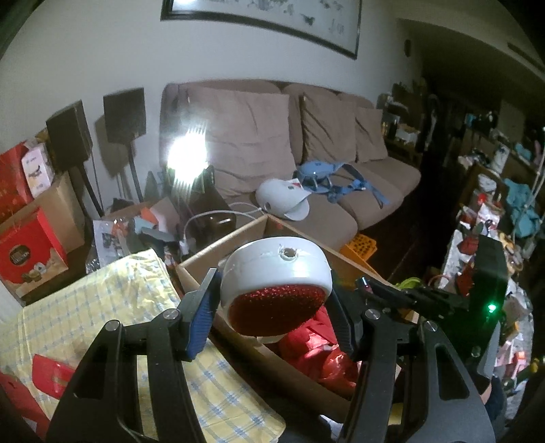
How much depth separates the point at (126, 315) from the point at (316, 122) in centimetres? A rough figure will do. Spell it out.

Ninety-one centimetres.

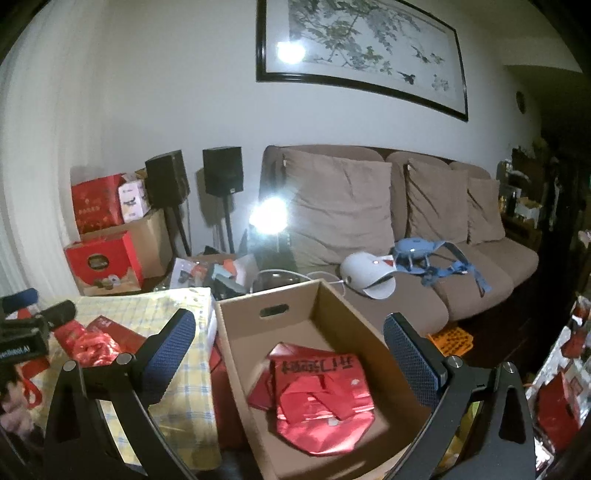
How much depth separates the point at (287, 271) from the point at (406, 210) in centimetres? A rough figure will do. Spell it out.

Fifty centimetres.

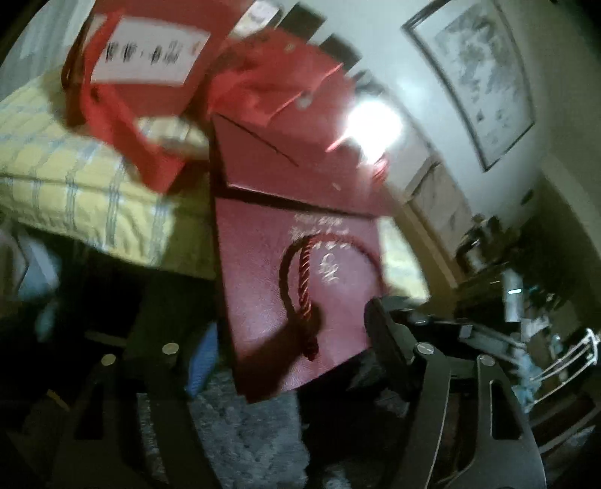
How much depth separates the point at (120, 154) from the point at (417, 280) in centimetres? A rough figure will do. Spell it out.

Nineteen centimetres.

